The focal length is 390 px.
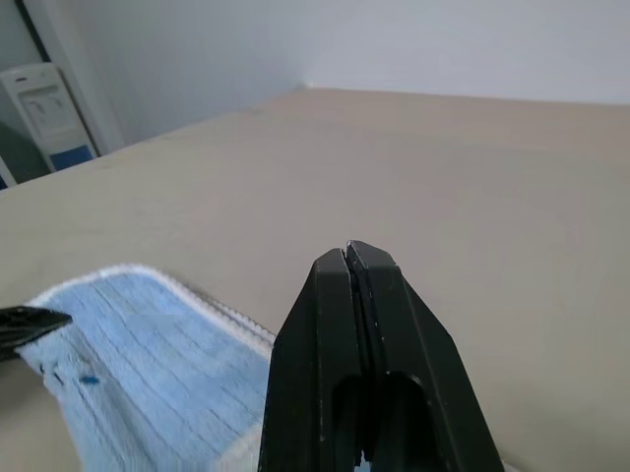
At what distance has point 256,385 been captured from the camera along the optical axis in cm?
20.1

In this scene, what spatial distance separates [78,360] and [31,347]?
4.0cm

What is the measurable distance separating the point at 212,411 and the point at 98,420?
2.30 inches

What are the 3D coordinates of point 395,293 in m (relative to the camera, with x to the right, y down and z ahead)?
(0.016, 0.011, 0.071)

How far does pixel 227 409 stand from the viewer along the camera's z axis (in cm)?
19.2

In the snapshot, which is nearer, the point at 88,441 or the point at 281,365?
the point at 281,365

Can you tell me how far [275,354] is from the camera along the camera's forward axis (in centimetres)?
6.4

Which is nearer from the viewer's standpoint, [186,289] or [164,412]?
[164,412]

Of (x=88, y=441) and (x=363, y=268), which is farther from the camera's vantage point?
(x=88, y=441)

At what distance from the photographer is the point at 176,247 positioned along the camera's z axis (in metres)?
0.355

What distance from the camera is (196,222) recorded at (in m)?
0.395

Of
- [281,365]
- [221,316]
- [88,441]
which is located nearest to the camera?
[281,365]

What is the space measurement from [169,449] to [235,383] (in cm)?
4.3

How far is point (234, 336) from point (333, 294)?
0.588 feet

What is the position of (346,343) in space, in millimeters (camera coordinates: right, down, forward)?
(6, 17, 62)

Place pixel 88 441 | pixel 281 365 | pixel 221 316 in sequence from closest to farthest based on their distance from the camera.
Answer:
1. pixel 281 365
2. pixel 88 441
3. pixel 221 316

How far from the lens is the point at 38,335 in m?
0.239

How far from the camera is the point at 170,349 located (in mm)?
233

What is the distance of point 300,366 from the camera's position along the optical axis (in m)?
0.061

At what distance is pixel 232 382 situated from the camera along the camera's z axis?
206 mm

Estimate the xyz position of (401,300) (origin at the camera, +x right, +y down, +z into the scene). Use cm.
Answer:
(1.6, 1.2, 7.0)
